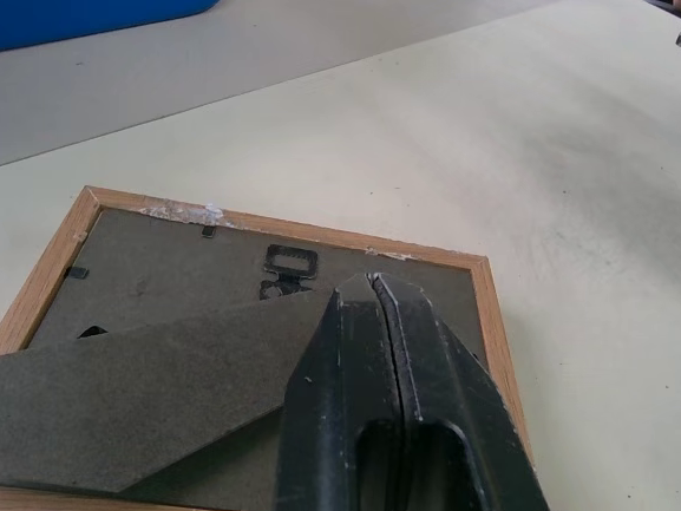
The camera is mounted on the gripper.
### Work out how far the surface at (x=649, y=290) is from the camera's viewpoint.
Its depth is about 24.6 centimeters.

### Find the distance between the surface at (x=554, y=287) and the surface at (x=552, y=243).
Somewhere around 3.3 centimeters.

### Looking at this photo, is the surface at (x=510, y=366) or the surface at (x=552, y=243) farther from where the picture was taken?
I'd go with the surface at (x=552, y=243).

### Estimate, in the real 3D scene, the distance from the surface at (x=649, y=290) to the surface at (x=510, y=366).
I'd say 12.8 centimeters.

